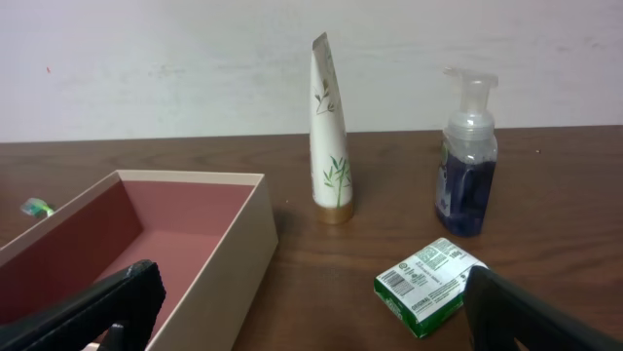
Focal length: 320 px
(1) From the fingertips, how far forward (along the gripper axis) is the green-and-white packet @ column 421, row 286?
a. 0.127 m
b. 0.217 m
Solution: a
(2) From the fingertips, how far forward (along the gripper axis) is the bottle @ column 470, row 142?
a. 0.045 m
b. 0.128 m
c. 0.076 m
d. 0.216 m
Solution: d
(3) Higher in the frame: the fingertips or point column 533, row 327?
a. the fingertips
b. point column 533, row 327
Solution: a
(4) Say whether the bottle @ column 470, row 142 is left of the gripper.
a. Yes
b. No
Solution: b
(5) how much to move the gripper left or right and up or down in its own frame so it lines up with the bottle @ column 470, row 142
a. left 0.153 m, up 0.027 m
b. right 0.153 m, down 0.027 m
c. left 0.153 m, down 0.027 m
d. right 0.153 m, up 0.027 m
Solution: b
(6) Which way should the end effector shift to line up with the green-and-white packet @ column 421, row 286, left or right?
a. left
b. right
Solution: b
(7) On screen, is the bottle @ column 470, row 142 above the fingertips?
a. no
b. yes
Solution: b
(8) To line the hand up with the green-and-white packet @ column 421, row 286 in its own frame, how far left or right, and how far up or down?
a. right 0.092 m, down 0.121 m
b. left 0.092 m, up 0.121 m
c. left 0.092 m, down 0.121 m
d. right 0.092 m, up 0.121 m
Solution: a
